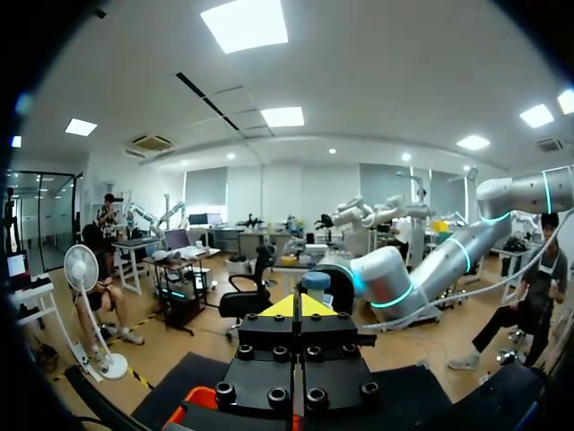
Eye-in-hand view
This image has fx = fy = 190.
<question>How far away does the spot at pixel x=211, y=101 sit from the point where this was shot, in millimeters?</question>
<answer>1916</answer>
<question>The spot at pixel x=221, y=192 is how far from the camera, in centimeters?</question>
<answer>489</answer>
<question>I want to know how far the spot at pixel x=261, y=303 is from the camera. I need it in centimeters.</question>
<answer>144</answer>
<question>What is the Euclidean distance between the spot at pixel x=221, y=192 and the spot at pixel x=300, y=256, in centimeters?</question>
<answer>403</answer>
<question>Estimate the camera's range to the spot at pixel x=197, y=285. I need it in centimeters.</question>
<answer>225</answer>
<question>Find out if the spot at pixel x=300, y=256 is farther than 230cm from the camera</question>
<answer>no</answer>
